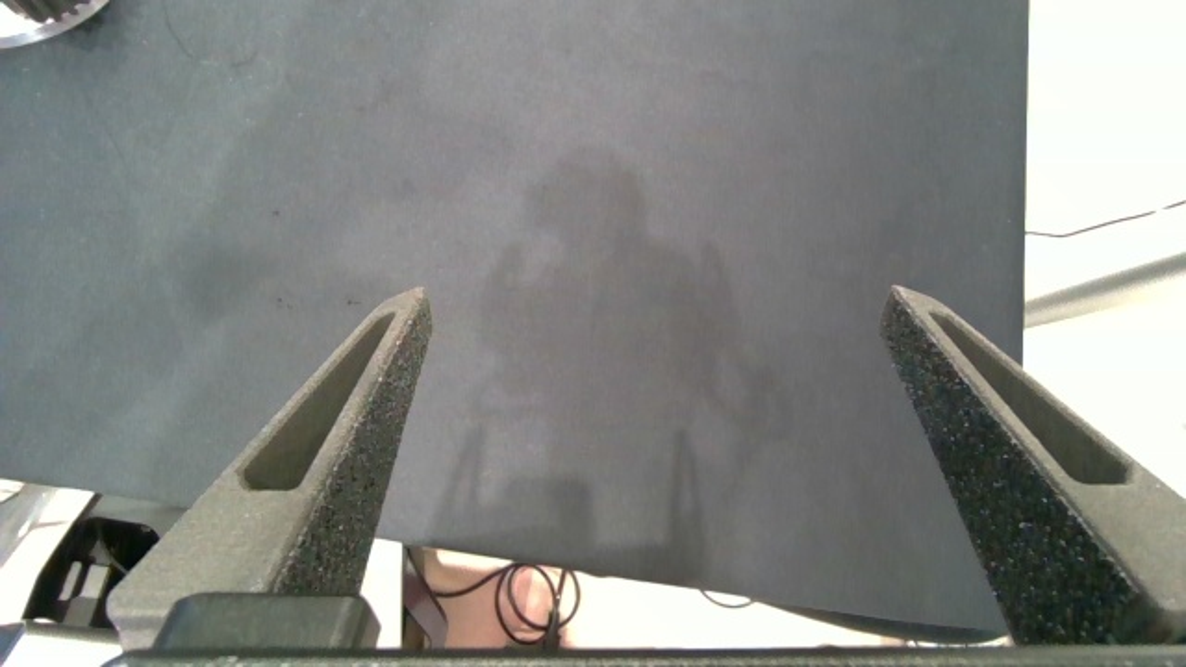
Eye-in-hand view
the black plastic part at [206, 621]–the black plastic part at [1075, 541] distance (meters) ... 0.098
